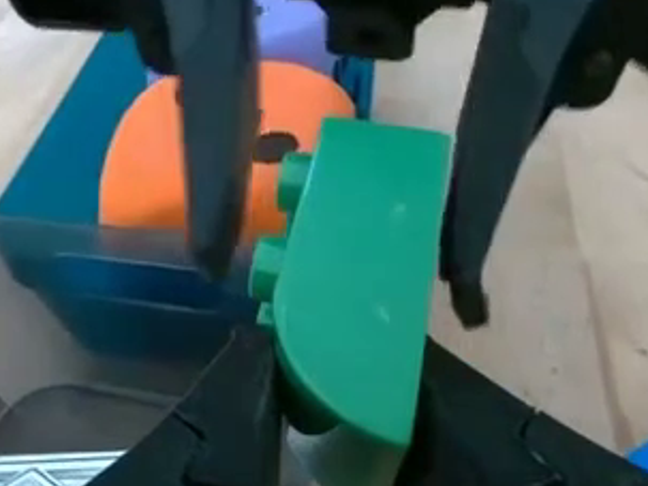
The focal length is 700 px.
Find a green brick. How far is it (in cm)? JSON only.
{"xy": [360, 264], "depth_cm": 9.0}
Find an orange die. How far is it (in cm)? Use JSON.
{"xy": [146, 157], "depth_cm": 22.3}
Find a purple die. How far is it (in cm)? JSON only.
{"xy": [296, 28], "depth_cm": 26.6}
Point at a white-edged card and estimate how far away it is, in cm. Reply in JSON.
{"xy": [16, 476], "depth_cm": 19.1}
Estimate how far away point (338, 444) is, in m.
0.084
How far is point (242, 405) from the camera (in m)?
0.076
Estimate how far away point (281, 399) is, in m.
0.088
